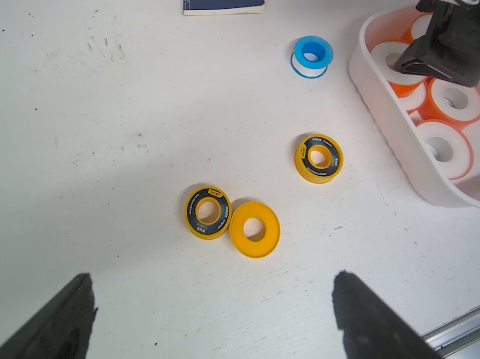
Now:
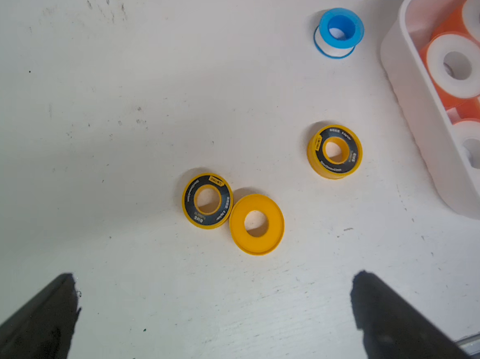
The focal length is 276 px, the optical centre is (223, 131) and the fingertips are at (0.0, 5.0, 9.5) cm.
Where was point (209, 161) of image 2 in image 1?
[207, 176]
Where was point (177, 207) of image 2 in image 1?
[180, 221]
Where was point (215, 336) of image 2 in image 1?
[224, 343]
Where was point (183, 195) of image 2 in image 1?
[185, 209]
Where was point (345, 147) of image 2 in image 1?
[328, 153]
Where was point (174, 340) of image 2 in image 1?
[185, 351]
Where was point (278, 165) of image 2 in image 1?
[269, 175]
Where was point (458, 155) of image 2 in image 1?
[424, 151]
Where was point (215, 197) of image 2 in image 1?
[214, 209]
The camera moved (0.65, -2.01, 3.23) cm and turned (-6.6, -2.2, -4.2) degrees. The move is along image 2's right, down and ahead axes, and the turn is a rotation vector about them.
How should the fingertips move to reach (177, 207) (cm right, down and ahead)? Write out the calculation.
Same point in image 1: (180, 221)
Lens distortion: small, but non-square pixels can throw off triangulation
Depth ≈ 30.3 cm
Right of the camera ≈ -5.1 cm
Down from the camera ≈ 7.8 cm
Offset = (right, down, depth) - fingertips = (-5.1, 7.8, 30.3) - (0.0, 5.0, 9.5) = (-5.1, 2.8, 20.8) cm
Between the fingers? no
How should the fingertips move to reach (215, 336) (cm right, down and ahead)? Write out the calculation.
Same point in image 1: (224, 343)
Lens distortion: small
With the camera's turn undone = (224, 343) rotated by (6.6, 2.2, 4.2) degrees = (221, 296)
Parallax in y = 296 - 336 = -40 px
Pixels from centre = 296 - 131 = 165 px
Depth = (focal length · move down - pixels from centre · move ahead) / parallax = (276 · (-2.01) - 165 · 3.23) / (-40) = (-554.76 - 532.95) / (-40) = -1087.71 / (-40) = 27.2 cm
Right of the camera ≈ -0.8 cm
Down from the camera ≈ 19.0 cm
Offset = (right, down, depth) - fingertips = (-0.8, 19.0, 27.2) - (0.0, 5.0, 9.5) = (-0.8, 14.0, 17.7) cm
Between the fingers? no
